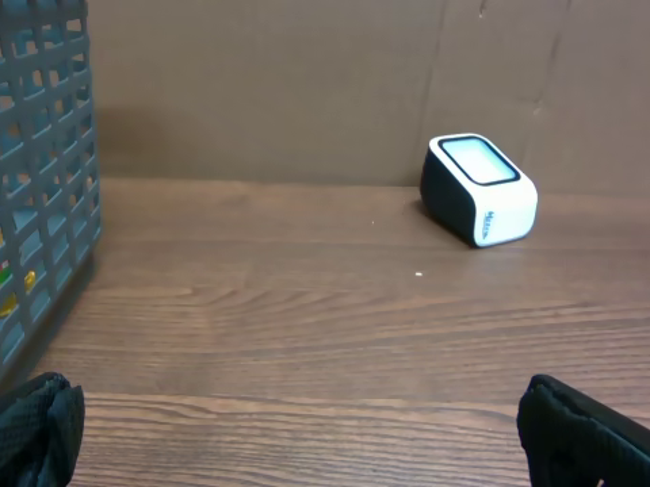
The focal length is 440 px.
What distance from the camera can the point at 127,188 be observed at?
22.39 inches

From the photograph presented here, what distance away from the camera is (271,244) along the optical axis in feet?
1.55

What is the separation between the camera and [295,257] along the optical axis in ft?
1.48

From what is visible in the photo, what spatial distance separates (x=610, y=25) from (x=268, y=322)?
536 millimetres

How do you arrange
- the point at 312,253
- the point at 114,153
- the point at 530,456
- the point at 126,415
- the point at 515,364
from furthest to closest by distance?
the point at 114,153 → the point at 312,253 → the point at 515,364 → the point at 126,415 → the point at 530,456

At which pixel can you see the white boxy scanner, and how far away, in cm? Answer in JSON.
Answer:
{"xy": [478, 190], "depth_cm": 47.3}

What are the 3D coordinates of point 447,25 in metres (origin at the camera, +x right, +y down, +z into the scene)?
(0.145, -0.261, 0.537)

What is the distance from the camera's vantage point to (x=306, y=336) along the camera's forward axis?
0.35 meters

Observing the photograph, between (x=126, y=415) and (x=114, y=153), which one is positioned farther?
(x=114, y=153)

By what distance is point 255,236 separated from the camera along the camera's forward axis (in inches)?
19.03

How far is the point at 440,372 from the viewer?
0.33 m

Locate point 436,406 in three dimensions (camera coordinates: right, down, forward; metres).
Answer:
(0.075, 0.110, 0.304)

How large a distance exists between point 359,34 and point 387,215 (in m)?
0.22

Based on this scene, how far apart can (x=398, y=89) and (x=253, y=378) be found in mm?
420

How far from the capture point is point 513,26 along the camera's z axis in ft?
1.78

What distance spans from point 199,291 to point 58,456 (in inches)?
12.36

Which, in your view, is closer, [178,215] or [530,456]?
[530,456]

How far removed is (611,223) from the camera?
1.859 feet
